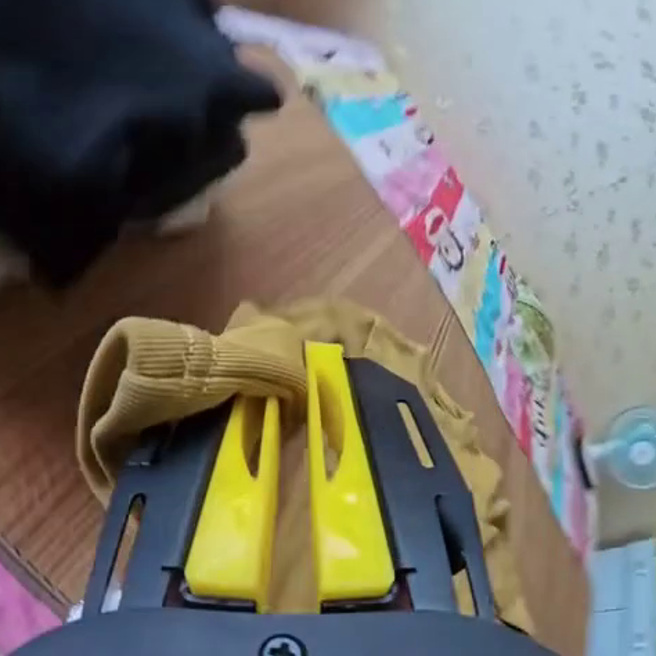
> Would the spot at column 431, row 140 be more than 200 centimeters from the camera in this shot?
No.
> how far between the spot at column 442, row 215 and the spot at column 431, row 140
44.5 centimeters.
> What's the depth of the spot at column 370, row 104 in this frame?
100.6 centimeters.
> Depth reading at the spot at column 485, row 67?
114.5 centimeters.
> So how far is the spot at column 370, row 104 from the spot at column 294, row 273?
76.7 centimeters.
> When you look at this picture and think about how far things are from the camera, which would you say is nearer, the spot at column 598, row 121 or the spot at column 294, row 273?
The spot at column 294, row 273.
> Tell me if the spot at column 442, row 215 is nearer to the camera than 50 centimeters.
No.
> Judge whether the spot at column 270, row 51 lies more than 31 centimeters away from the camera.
Yes.
